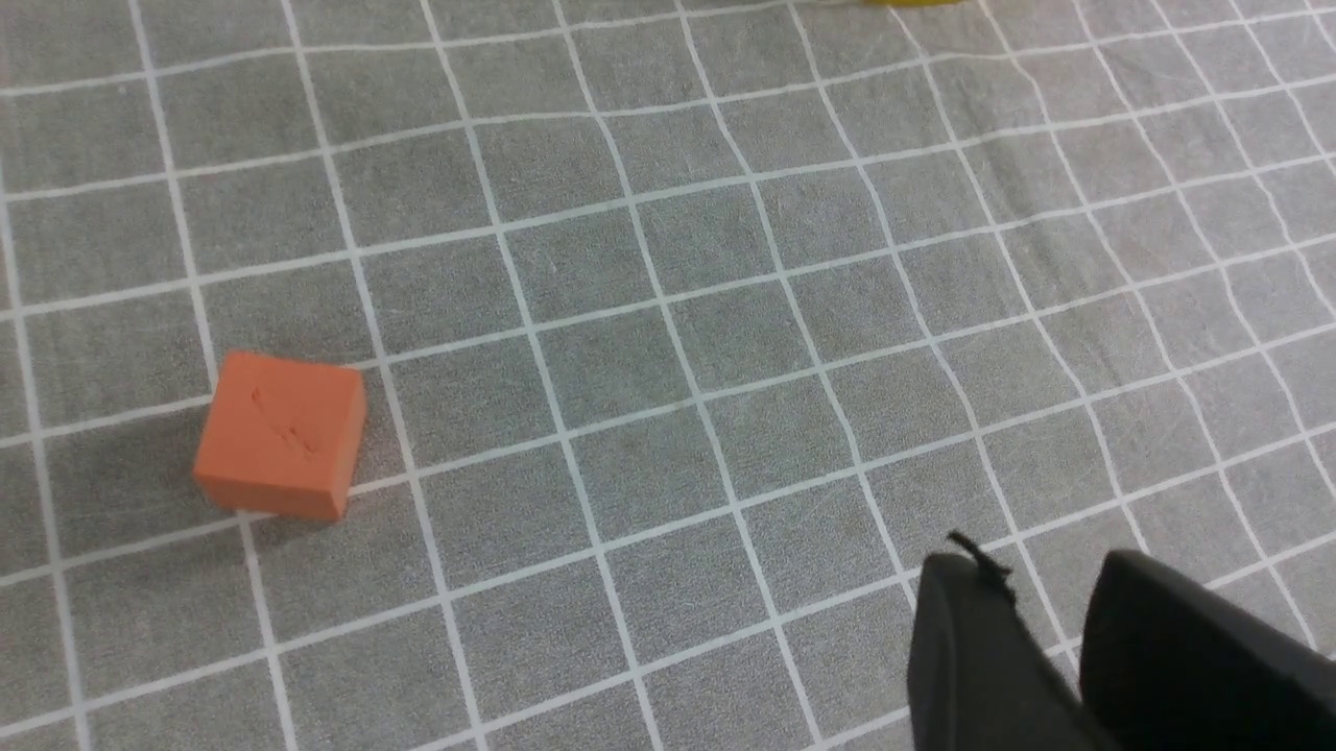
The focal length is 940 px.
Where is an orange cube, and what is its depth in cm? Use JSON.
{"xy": [276, 457], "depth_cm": 25.1}
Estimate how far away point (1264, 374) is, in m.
0.396
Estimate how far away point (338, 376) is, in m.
0.263
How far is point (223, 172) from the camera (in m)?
0.314
